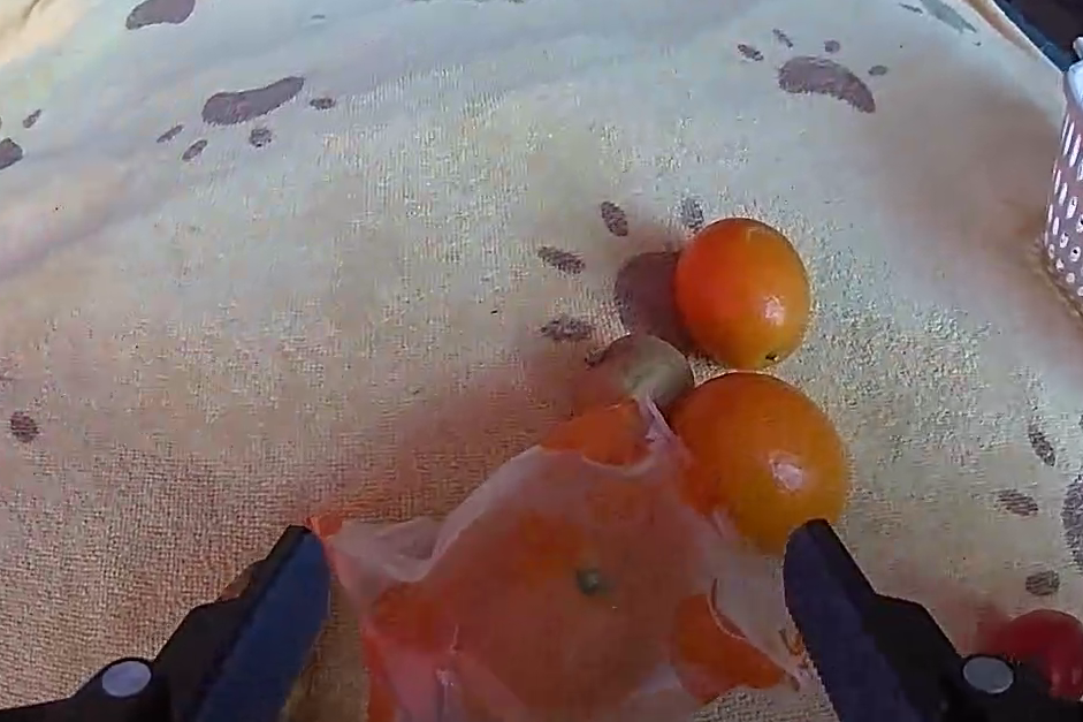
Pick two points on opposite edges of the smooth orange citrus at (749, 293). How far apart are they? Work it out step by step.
Real size ≈ 3.7 cm
Opposite edges: (673, 293), (809, 293)
Size in the image = 809 - 673 = 136 px
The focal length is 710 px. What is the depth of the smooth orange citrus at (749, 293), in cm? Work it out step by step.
Distance from the camera = focal length · real size / size in the image = 710 · 3.7 / 136 = 19.3 cm
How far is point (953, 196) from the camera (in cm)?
24.7
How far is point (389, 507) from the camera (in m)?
0.16
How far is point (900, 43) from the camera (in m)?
0.31
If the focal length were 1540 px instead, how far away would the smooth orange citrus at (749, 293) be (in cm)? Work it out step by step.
Distance from the camera = focal length · real size / size in the image = 1540 · 3.7 / 136 = 41.9 cm
